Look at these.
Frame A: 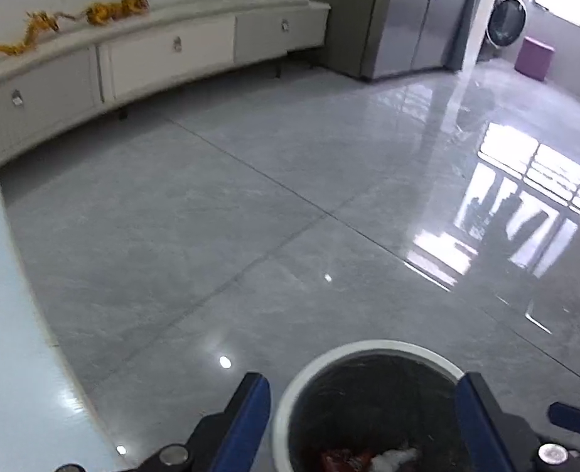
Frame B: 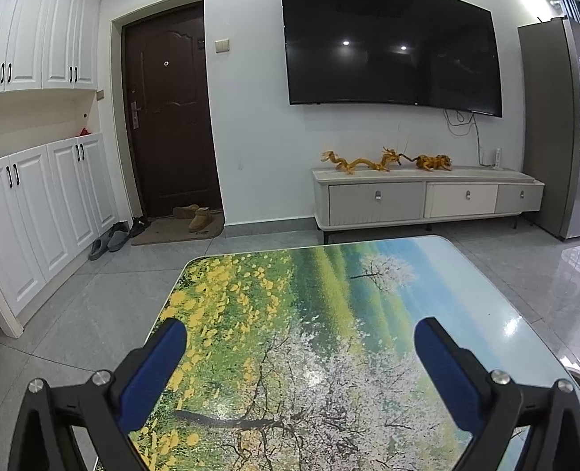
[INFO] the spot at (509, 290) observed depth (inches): 38.7
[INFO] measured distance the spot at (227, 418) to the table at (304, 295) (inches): 9.3
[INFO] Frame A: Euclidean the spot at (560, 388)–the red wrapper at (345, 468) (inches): 22.3
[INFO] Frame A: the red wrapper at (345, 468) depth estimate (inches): 17.7
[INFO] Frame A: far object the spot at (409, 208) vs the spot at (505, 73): spot at (505, 73)
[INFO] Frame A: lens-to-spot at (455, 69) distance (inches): 91.2
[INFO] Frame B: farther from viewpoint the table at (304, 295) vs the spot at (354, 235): spot at (354, 235)
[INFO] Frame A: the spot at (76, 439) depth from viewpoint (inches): 6.2
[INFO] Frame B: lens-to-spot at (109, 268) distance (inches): 61.6
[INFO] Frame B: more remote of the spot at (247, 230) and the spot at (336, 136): spot at (247, 230)
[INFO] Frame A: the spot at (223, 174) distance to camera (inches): 45.6
